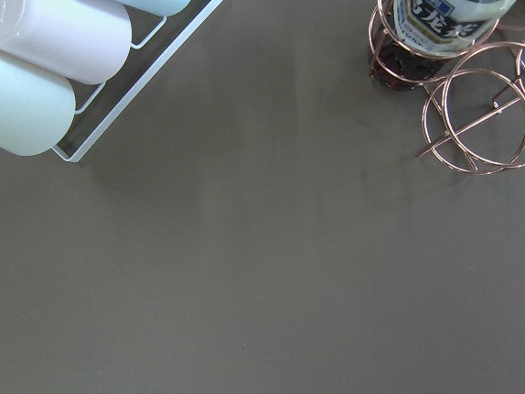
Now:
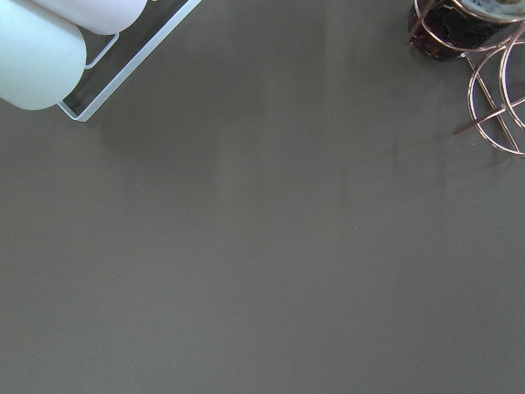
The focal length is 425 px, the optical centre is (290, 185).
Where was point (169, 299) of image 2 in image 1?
[161, 324]
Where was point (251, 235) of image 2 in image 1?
[235, 259]
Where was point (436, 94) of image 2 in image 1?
[398, 121]
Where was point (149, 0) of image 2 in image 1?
[132, 49]
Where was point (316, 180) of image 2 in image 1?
[294, 205]
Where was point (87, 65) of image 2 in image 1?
[77, 111]
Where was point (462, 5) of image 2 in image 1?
[405, 46]
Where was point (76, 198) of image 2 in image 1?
[70, 233]
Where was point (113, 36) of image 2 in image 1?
[100, 84]
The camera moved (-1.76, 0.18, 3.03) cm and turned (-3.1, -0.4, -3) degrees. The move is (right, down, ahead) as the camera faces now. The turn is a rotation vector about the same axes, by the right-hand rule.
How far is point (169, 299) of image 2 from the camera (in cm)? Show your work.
Same point in image 1: (161, 324)
Lens distortion: small
With the camera's turn undone = (161, 324) rotated by (3.1, 0.4, 3) degrees = (160, 292)
Parallax in x = 160 - 169 = -9 px, too small to triangulate
Depth ≈ 39.3 cm
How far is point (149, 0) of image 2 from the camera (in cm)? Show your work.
Same point in image 1: (132, 49)
Lens distortion: small
With the camera's turn undone = (132, 49) rotated by (3.1, 0.4, 3) degrees = (140, 15)
Parallax in y = 15 - 0 = 15 px
Pixels from centre = 15 - 185 = -170 px
Depth = (focal length * move down - pixels from centre * move ahead) / parallax = (425 * 0.18 - (-170) * 3.03) / 15 = (76.5 - (-515.1)) / 15 = 591.6 / 15 = 39.4 cm
